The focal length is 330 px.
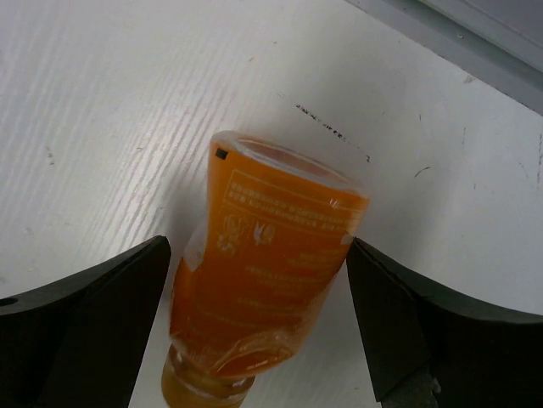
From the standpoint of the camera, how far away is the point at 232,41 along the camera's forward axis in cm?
15.1

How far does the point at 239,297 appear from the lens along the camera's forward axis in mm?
106

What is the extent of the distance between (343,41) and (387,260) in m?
0.104

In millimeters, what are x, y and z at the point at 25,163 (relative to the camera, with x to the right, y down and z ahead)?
(-114, -21, 152)

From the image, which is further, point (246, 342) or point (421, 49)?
point (421, 49)

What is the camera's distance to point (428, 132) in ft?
0.541

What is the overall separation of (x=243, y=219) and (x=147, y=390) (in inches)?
5.20

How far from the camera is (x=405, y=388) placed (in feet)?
0.290

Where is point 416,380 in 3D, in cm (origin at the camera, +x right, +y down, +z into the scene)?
(3.6, 4.3, 8.2)

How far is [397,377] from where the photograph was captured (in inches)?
3.68

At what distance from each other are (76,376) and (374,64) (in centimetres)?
16.6

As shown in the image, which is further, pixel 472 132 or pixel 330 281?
pixel 472 132

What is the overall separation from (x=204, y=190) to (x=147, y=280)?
0.052 m

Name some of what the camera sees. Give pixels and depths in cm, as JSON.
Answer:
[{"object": "orange bottle", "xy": [263, 263], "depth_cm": 10.3}]

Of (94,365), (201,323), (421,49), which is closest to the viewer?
(94,365)

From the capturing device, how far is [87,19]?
14.5 cm

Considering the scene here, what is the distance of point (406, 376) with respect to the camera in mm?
87

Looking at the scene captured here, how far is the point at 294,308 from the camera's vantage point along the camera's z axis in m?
0.111
